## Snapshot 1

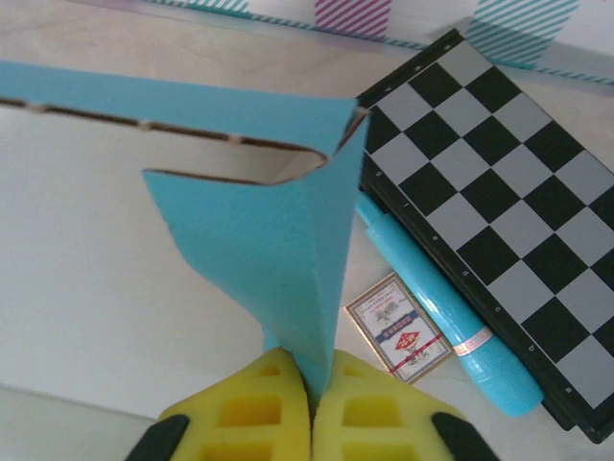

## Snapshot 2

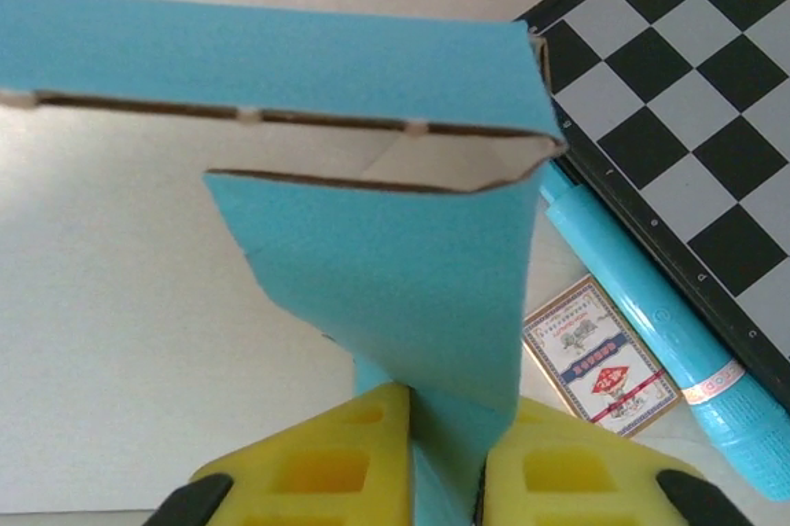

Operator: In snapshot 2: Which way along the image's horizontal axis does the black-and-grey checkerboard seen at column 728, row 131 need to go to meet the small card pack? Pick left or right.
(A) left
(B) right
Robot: A
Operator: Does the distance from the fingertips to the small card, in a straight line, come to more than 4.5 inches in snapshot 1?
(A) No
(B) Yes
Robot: B
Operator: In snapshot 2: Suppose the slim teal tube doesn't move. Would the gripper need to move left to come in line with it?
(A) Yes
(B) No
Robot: B
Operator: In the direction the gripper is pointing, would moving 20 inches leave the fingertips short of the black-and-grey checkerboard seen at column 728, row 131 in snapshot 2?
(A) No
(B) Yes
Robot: A
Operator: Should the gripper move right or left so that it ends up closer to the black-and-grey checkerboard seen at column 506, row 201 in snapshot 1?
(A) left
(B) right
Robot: B
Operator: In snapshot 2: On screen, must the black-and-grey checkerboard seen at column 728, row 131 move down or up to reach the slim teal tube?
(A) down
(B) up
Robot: A
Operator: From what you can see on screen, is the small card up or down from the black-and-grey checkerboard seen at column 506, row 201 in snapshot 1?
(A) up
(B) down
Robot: B
